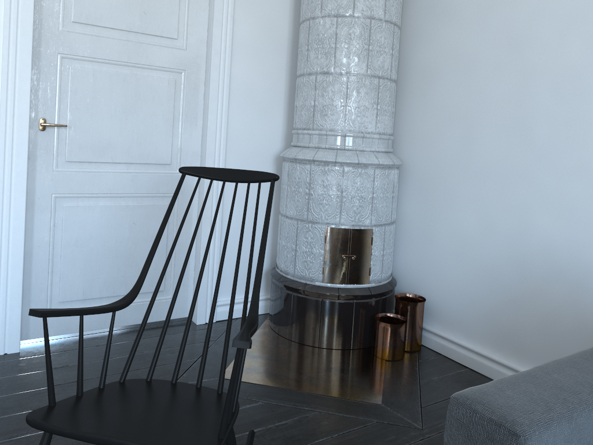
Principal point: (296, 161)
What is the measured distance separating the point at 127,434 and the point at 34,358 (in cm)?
152

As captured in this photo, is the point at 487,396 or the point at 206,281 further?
the point at 206,281

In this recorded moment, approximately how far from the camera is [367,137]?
9.26ft

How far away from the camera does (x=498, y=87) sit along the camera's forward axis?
258cm

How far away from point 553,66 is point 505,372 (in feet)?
4.84

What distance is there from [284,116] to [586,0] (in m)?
1.76

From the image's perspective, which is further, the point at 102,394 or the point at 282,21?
the point at 282,21

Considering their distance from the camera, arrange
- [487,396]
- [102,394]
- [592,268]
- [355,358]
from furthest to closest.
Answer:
[355,358] → [592,268] → [102,394] → [487,396]

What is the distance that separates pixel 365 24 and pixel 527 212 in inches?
50.3

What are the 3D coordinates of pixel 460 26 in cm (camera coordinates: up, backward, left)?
(74, -280, -90)

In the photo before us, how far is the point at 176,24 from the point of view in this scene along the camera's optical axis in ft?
9.54

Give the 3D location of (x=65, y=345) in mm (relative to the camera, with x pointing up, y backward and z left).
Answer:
(-944, -2626, 1188)

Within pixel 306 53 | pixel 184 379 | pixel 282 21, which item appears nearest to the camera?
pixel 184 379

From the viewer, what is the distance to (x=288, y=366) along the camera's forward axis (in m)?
2.54

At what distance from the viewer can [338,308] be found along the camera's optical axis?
2771 mm

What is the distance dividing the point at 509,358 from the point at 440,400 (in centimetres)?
45

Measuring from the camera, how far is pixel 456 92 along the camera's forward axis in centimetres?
281

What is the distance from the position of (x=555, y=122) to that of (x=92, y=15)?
2.34 meters

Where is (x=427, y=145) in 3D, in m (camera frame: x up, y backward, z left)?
(0.10, -2.97, -0.76)

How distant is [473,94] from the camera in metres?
2.71

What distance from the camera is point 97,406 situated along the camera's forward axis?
4.58 ft

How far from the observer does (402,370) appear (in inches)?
101

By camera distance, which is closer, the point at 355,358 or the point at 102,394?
the point at 102,394
